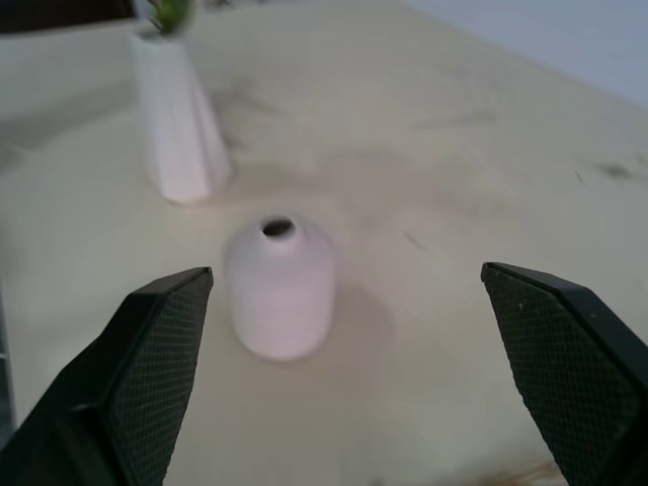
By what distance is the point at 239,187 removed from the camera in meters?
0.386

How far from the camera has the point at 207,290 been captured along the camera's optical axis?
0.101m

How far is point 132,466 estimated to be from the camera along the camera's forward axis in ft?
0.198

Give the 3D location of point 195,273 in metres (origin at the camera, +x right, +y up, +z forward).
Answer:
(-0.029, -0.007, 0.094)

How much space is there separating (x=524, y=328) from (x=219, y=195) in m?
0.332

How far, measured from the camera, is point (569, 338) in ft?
0.225

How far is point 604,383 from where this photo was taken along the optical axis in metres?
0.061

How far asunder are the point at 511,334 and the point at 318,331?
17.1cm

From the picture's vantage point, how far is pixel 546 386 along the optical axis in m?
0.075

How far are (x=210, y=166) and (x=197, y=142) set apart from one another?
2.6 centimetres

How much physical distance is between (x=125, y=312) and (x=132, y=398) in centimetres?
1.6

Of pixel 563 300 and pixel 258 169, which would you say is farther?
pixel 258 169

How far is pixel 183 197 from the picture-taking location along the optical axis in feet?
1.191

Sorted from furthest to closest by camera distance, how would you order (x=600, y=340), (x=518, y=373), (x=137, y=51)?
(x=137, y=51)
(x=518, y=373)
(x=600, y=340)

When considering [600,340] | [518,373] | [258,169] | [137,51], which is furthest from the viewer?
[258,169]

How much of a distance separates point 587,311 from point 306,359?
210 mm

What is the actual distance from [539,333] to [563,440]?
1.9 cm

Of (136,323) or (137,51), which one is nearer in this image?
(136,323)

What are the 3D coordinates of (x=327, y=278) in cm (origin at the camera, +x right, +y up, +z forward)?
(0.7, -1.9, 23.2)

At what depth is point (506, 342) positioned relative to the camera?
92 millimetres

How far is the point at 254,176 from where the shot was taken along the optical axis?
39.8 centimetres

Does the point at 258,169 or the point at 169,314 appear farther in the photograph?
the point at 258,169

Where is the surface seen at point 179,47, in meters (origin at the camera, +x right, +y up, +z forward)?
(-0.102, 0.150, 0.293)
